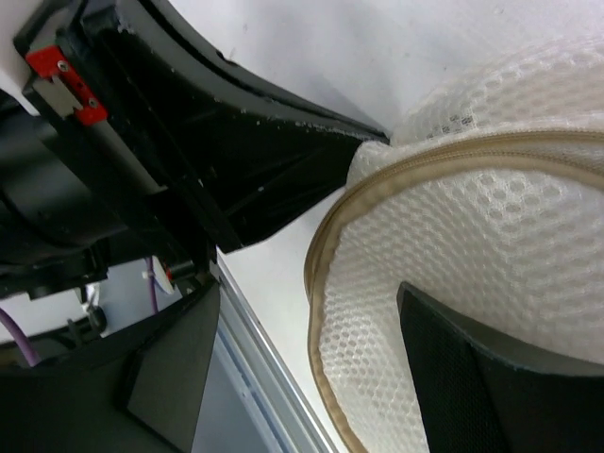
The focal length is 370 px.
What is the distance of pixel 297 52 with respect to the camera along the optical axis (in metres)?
0.205

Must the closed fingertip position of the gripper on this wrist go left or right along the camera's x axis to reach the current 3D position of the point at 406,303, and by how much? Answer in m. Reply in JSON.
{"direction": "right", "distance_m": 0.034}

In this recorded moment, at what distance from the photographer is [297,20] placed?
0.200 metres

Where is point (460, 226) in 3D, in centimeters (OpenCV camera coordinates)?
(4.7, -0.2, 11.5)

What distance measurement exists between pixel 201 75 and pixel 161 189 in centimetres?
3.8

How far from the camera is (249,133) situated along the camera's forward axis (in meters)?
0.123

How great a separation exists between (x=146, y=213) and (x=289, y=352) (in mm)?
194

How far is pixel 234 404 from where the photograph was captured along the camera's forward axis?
1.225 ft

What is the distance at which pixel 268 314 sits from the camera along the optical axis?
291 millimetres

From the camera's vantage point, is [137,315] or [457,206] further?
[137,315]

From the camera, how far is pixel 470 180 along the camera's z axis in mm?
110

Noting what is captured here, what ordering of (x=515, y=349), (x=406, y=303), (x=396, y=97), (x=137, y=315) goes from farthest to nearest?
(x=137, y=315) > (x=396, y=97) > (x=406, y=303) > (x=515, y=349)

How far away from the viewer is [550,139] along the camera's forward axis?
10.1cm

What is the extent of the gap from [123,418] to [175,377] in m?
0.026

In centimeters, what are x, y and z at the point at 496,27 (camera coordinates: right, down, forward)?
(6.7, -7.4, 13.2)

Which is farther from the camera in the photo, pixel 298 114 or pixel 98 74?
pixel 298 114

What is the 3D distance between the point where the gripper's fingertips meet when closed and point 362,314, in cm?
2.7

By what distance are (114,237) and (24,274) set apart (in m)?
0.070

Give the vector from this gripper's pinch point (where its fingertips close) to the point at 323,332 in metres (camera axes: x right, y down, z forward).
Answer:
(0.007, 0.026, 0.012)

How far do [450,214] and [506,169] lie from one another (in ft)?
0.067

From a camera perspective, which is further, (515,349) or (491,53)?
(491,53)

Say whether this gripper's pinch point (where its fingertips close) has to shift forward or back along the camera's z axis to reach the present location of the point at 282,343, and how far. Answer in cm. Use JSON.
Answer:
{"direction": "forward", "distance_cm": 13.7}

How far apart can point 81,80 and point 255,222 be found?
8.1 centimetres

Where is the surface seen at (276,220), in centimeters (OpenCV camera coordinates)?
(-1.4, -0.5, 16.1)

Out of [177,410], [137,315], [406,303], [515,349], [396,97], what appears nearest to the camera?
[515,349]

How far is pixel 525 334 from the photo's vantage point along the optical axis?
0.334ft

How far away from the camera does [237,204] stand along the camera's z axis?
0.143 m
